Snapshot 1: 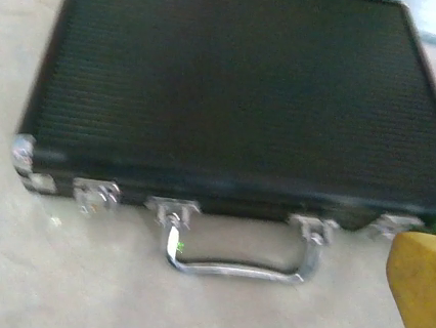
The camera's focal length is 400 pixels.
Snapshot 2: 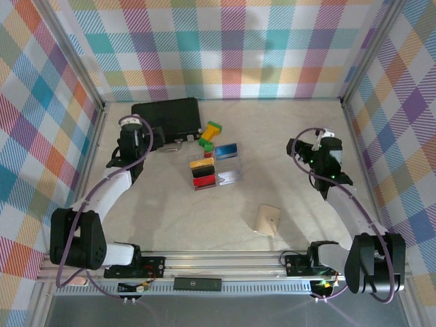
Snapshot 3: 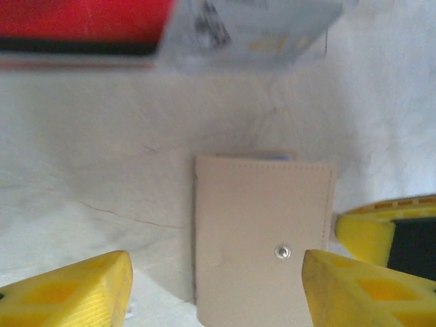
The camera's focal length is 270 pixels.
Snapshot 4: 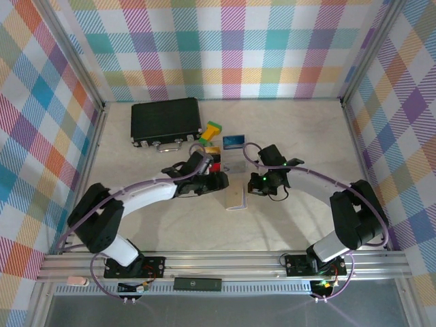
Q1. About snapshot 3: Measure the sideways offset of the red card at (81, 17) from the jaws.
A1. left 5.1 centimeters

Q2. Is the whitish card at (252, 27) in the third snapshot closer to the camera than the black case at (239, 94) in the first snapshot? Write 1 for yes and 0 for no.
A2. 1

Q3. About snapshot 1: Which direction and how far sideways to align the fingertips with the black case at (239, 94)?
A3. right 3.8 centimeters

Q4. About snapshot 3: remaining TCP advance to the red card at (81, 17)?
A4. about 4.7 centimeters

